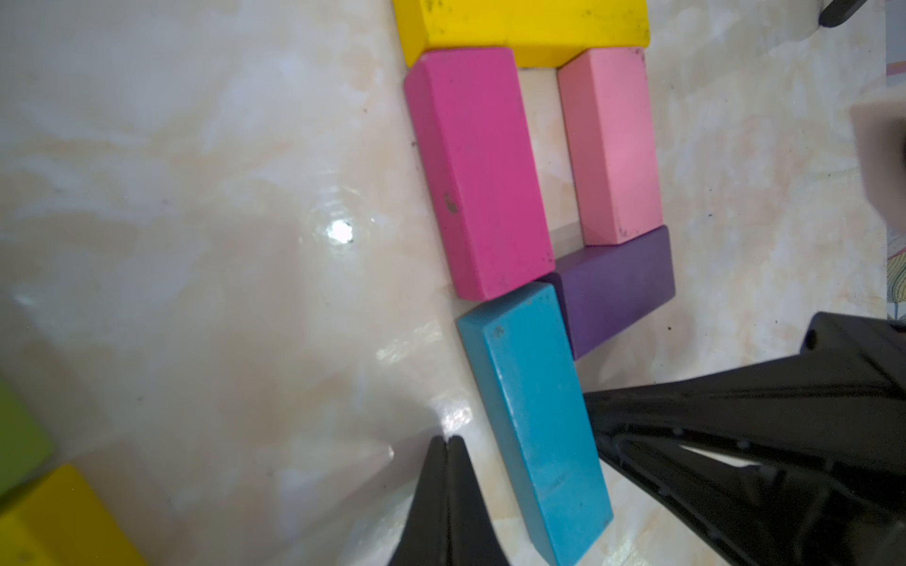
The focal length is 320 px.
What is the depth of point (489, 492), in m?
0.107
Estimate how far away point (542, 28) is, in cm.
8.9
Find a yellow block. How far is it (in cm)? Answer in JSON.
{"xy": [549, 30], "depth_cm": 9.0}
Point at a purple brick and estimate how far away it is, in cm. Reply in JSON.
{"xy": [611, 281], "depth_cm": 10.8}
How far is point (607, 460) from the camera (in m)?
0.112
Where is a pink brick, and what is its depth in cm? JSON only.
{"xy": [605, 99], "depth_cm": 10.3}
